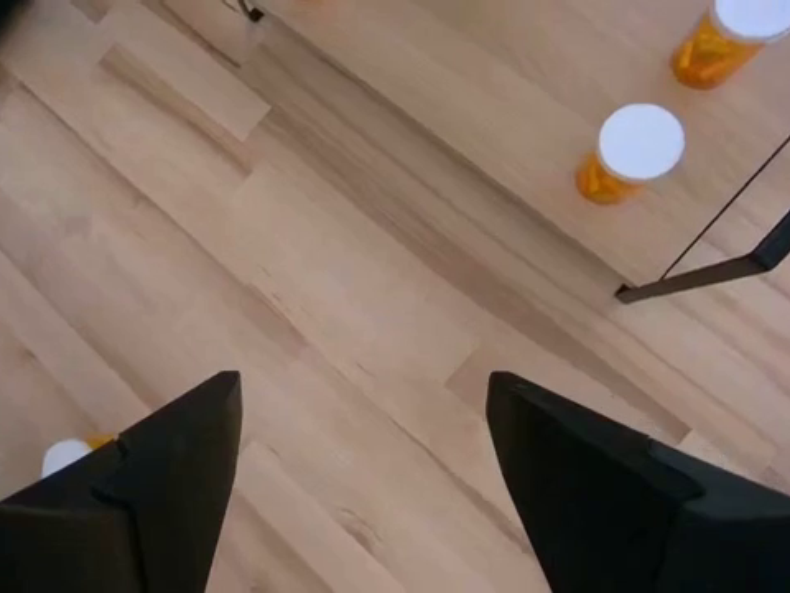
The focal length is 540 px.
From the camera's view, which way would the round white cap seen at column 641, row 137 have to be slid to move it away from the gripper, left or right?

right

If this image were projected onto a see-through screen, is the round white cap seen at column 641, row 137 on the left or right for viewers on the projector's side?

right

